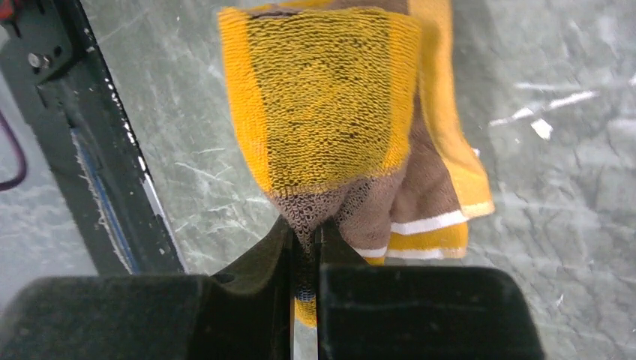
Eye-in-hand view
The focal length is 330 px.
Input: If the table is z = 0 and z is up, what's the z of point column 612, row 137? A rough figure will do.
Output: 0mm
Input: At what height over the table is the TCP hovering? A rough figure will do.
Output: 46mm
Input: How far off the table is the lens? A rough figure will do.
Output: 173mm
